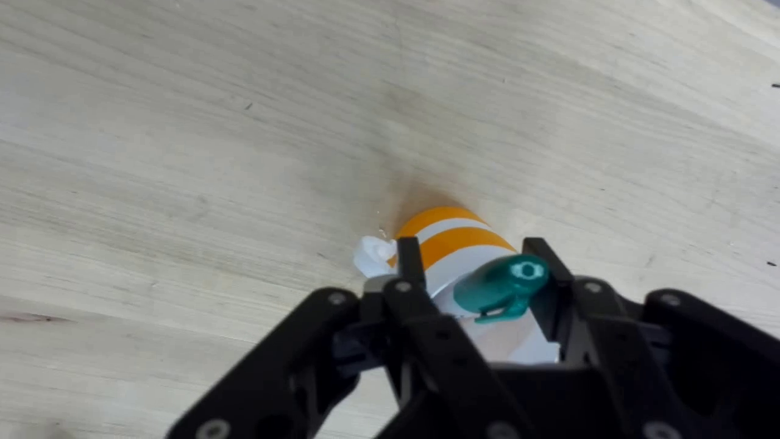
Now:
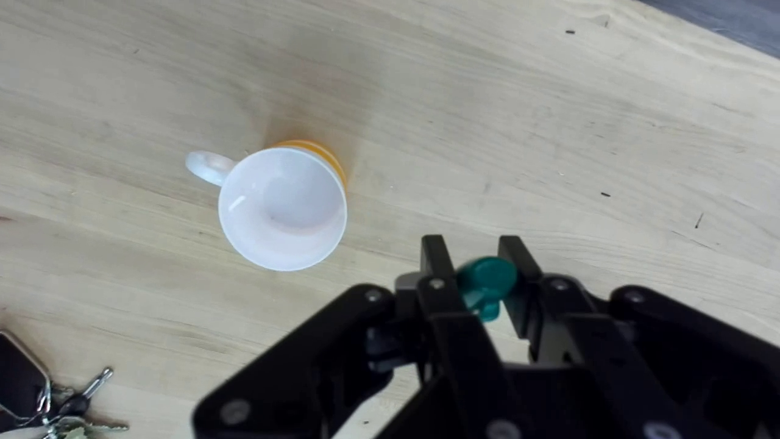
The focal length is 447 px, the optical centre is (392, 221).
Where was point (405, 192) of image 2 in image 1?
hidden
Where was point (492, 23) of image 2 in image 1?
[692, 74]
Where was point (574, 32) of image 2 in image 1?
[778, 85]
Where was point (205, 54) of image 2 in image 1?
[340, 110]
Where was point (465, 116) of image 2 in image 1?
[641, 182]
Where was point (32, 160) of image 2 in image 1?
[99, 247]
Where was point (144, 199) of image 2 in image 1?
[246, 289]
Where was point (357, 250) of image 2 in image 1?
hidden
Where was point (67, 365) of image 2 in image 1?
out of view
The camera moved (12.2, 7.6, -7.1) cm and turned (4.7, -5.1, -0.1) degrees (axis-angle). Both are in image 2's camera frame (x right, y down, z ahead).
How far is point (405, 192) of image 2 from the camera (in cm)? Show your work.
In image 1: hidden, so can't triangulate
Depth ≈ 34.4 cm
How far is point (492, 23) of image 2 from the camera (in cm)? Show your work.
In image 1: (692, 74)
Lens distortion: small
Without the rotation = (692, 74) rotated by (-4.7, 5.1, 0.1) degrees = (745, 106)
Parallax in x = 745 − 492 = 253 px
Pixels from centre = 745 − 392 = 353 px
Depth = (focal length × move right − pixels from centre × move ahead) ÷ parallax = (447 × 12.2 − 353 × (-7.1)) ÷ 253 = (5453.4 − (-2506.3)) ÷ 253 = 7959.7 ÷ 253 = 31.5 cm
